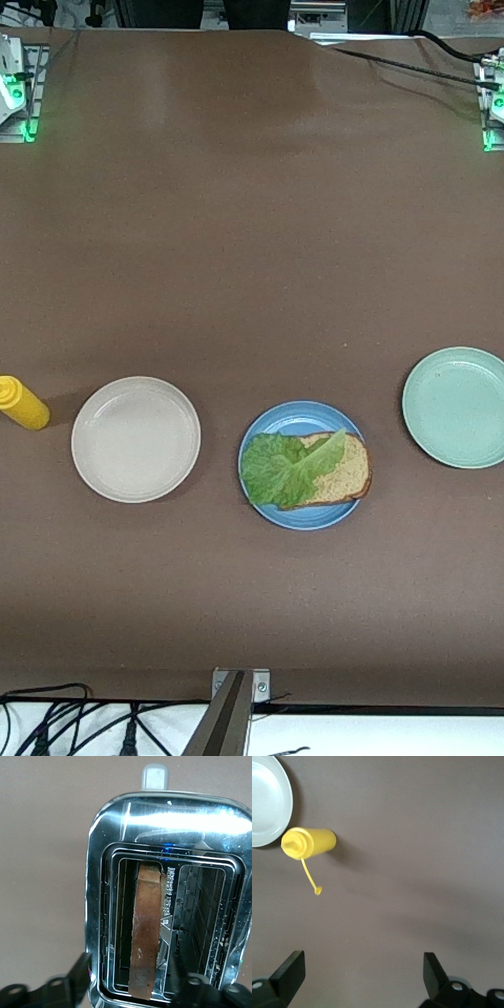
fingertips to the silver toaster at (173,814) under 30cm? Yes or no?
yes
